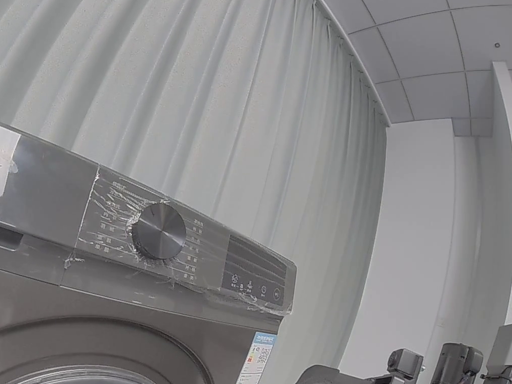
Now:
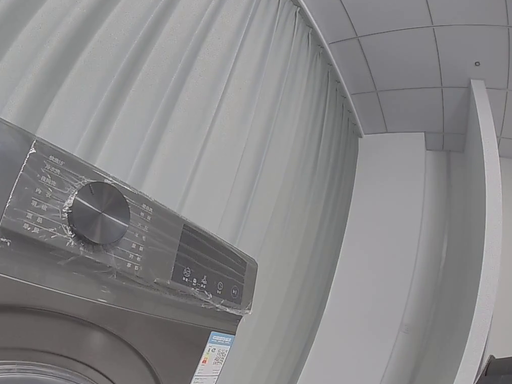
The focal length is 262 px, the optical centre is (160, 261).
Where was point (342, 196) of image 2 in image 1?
[373, 189]
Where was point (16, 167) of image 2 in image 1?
[85, 194]
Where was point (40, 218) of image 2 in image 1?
[109, 238]
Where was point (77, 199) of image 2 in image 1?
[140, 219]
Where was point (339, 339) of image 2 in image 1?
[375, 336]
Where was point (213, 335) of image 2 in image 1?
[258, 335]
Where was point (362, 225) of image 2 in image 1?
[394, 217]
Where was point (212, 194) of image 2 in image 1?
[244, 196]
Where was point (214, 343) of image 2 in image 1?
[258, 342]
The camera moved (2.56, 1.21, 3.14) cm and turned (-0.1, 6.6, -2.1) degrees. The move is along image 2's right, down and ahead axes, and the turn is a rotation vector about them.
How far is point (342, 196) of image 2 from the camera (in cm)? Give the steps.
Match in image 1: (373, 189)
Lens distortion: too large to triangulate
Depth by eye ≈ 207.7 cm
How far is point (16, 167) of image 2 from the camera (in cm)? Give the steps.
Match in image 1: (85, 194)
Lens distortion: too large to triangulate
Depth by eye ≈ 19.7 cm
